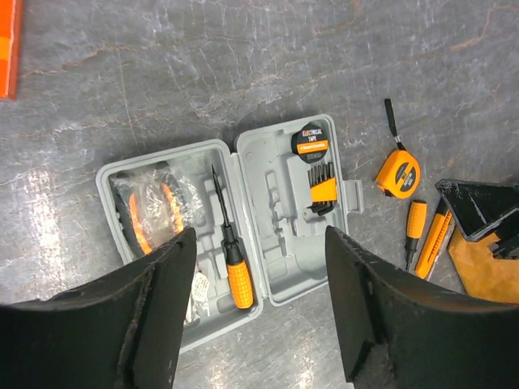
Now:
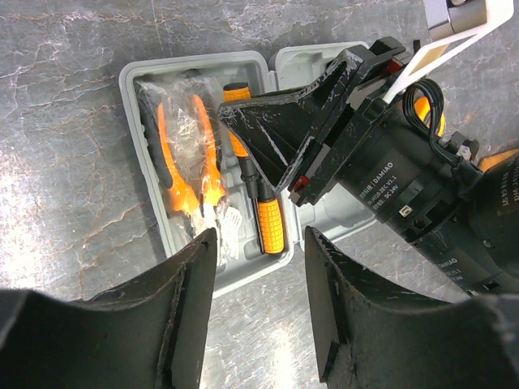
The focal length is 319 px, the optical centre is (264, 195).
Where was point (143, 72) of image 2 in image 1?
[116, 171]
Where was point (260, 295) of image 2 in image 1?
[236, 342]
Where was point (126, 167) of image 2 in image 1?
[108, 243]
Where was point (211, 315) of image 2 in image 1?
[189, 362]
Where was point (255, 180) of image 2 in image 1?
[223, 245]
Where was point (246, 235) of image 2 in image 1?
[218, 293]
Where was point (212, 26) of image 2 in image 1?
[181, 117]
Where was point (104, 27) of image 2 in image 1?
[86, 133]
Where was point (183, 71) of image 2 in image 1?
[152, 164]
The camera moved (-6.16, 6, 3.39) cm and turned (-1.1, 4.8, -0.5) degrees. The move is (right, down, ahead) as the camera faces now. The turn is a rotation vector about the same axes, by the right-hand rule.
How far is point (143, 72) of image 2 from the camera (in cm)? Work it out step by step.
In image 1: (116, 171)
Lens distortion: small
Without the rotation = (116, 171) rotated by (1.1, -4.8, 0.5) degrees = (82, 162)
Parallax in y = 162 − 72 = 90 px
Pixels from centre = 162 − 195 = -33 px
Depth = (focal length × move down − pixels from centre × move ahead) ÷ parallax = (319 × 6 − (-33) × 3.39) ÷ 90 = (1914 − (-111.87)) ÷ 90 = 2025.87 ÷ 90 = 22.5 cm
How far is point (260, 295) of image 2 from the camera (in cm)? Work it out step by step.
In image 1: (236, 342)
Lens distortion: small
Without the rotation = (236, 342) rotated by (1.1, -4.8, 0.5) degrees = (208, 336)
Parallax in x = 208 − 260 = -52 px
Pixels from centre = 208 − 264 = -56 px
Depth = (focal length × move right − pixels from centre × move ahead) ÷ parallax = (319 × (-6.16) − (-56) × 3.39) ÷ (-52) = (-1965.04 − (-189.84)) ÷ (-52) = -1775.2 ÷ (-52) = 34.1 cm
